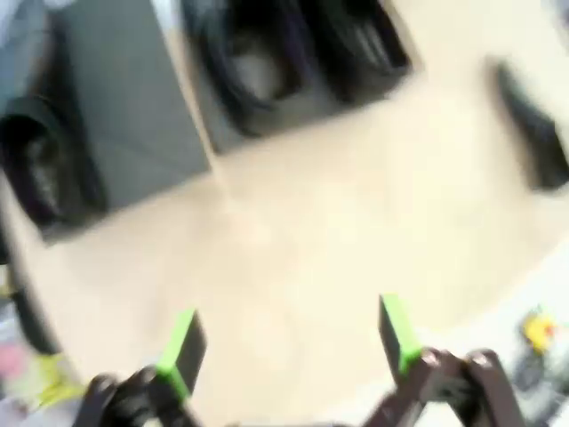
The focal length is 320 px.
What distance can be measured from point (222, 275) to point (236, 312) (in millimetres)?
50

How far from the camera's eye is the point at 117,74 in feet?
0.902

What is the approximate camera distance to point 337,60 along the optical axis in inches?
10.91

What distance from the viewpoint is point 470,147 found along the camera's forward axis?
1.465ft

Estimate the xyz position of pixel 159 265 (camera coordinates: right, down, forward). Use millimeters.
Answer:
(-154, 57, 370)

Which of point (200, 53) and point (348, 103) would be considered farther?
point (348, 103)

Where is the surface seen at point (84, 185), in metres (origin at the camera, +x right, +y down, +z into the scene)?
(-0.181, -0.030, 0.249)

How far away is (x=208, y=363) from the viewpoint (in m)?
0.379

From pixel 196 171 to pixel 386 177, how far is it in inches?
9.79

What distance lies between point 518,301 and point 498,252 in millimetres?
317

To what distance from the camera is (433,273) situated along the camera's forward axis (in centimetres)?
43.5

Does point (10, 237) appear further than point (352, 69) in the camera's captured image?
Yes

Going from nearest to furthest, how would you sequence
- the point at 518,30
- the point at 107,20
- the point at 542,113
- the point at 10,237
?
the point at 107,20 → the point at 10,237 → the point at 542,113 → the point at 518,30

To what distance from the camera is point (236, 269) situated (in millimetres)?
387

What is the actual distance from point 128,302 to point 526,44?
2.857ft

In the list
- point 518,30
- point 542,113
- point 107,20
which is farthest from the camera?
point 518,30

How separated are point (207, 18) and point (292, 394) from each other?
1.488 feet

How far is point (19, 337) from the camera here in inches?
14.00

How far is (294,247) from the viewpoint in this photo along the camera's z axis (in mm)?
399

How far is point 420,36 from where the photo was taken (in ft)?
1.419

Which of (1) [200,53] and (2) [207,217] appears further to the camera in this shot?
(2) [207,217]

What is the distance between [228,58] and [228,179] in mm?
167

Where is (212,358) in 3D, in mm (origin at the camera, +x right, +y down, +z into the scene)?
(-94, 178, 380)
